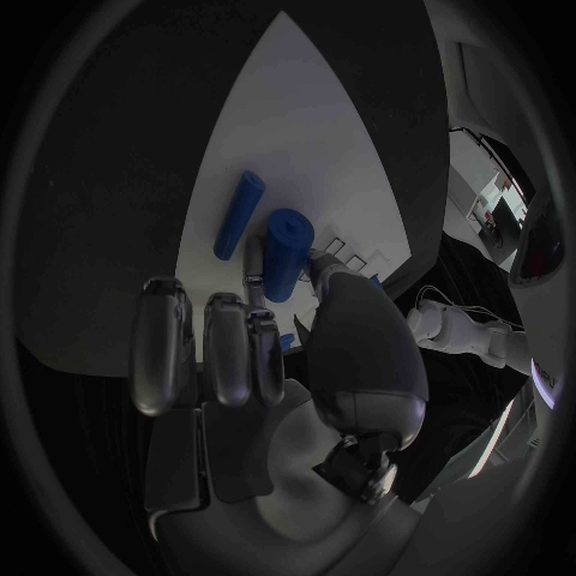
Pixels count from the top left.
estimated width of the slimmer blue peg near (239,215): 1.4 centimeters
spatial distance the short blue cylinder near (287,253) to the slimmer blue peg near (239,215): 3.5 centimeters
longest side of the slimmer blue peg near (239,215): 5.1 centimeters
